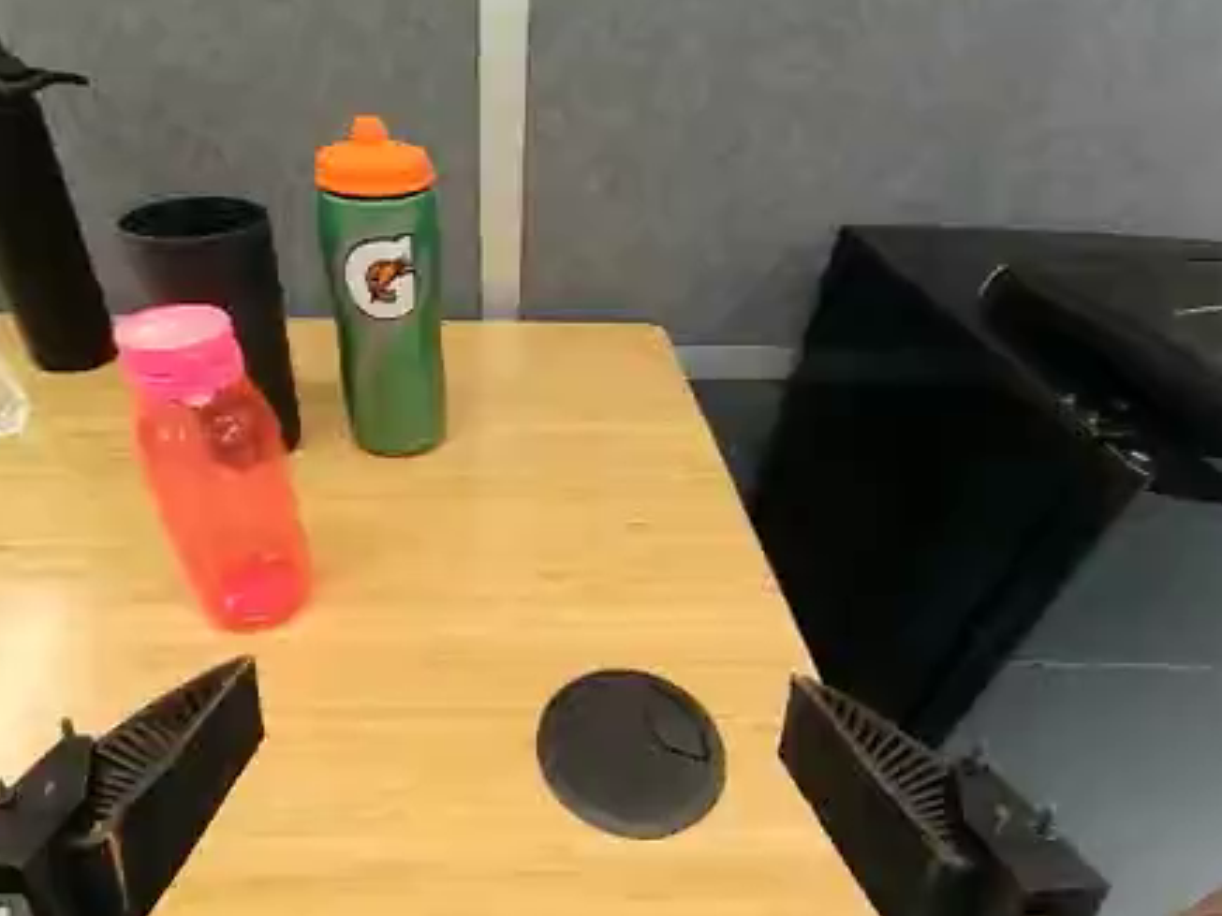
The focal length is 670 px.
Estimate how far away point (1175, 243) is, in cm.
66.9
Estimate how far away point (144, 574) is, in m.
0.433
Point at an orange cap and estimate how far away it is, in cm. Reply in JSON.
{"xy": [375, 167], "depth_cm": 40.5}
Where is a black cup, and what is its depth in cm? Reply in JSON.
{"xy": [206, 262], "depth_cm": 41.2}
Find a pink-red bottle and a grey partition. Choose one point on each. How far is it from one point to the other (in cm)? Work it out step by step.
Pink-red bottle: pixel (223, 476), depth ≈ 32.9 cm
Grey partition: pixel (945, 32), depth ≈ 59.4 cm
Offset in the image plane ≈ 68.1 cm
Depth offset = 59.4 − 32.9 = 26.5 cm
Distance = √(offset in the image plane² + depth offset²) = √(68.1² + 26.5²) = 73.1 cm
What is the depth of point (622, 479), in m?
0.526
